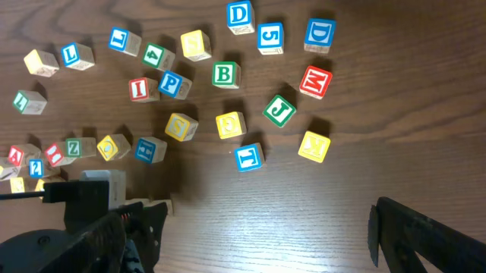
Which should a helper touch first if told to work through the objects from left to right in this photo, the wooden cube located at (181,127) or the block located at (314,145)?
the wooden cube
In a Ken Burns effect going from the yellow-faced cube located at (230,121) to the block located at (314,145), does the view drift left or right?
right
